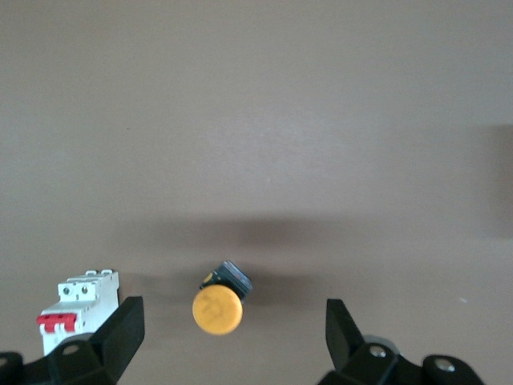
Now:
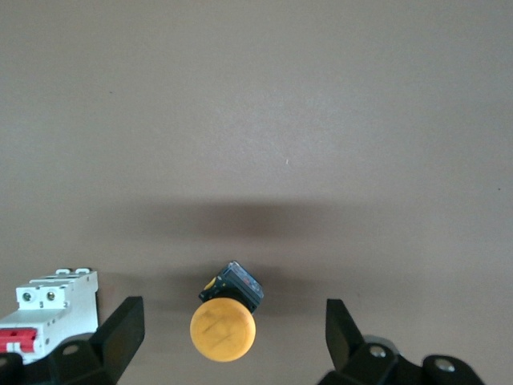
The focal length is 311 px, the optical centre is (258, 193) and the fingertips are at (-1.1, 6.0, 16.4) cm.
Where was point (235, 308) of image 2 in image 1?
[226, 293]
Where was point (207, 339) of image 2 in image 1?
[205, 316]
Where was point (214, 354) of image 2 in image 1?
[210, 327]
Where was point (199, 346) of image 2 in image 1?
[199, 321]
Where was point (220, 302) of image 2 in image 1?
[215, 289]
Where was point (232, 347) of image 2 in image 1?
[224, 322]
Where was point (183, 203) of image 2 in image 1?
[186, 215]
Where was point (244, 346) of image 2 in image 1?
[233, 320]
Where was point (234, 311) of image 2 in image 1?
[225, 295]
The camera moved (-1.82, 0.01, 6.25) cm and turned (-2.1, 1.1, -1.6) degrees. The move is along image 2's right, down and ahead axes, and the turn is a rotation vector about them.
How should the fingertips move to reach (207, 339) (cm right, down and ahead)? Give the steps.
Same point in image 1: (205, 316)
Lens distortion: small
Corrected for the turn = (205, 316) rotated by (2.1, -1.1, 1.6) degrees = (196, 302)
Disparity in y = 302 - 339 = -37 px
Pixels from centre = 302 - 193 = 109 px
Depth = (focal length × move down - pixels from centre × move ahead) / disparity = (311 × 0.01 - 109 × 6.25) / (-37) = (3.11 - 681.25) / (-37) = -678.14 / (-37) = 18.3 cm
Right of the camera = (x - centre x) × depth / focal length = (207 - 258) × 18.3 / 311 = -3.0 cm
Down from the camera = (y - centre y) × depth / focal length = (339 - 193) × 18.3 / 311 = 8.6 cm
Offset = (right, down, depth) - fingertips = (-3.0, 8.6, 18.3) - (-1.1, 6.0, 16.4) = (-1.9, 2.6, 1.9) cm
Is that point where the fingertips would close? no
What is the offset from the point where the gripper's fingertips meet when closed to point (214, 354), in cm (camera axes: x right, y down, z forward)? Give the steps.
Same point in image 1: (210, 327)
Lens distortion: small
Corrected for the turn = (210, 327) rotated by (2.1, -1.1, 1.6) degrees = (201, 313)
Disparity in y = 313 - 354 = -41 px
Pixels from centre = 313 - 193 = 120 px
Depth = (focal length × move down - pixels from centre × move ahead) / disparity = (311 × 0.01 - 120 × 6.25) / (-41) = (3.11 - 750) / (-41) = -746.89 / (-41) = 18.2 cm
Right of the camera = (x - centre x) × depth / focal length = (214 - 258) × 18.2 / 311 = -2.6 cm
Down from the camera = (y - centre y) × depth / focal length = (354 - 193) × 18.2 / 311 = 9.4 cm
Offset = (right, down, depth) - fingertips = (-2.6, 9.4, 18.2) - (-1.1, 6.0, 16.4) = (-1.5, 3.4, 1.8) cm
Is that point where the fingertips would close? no
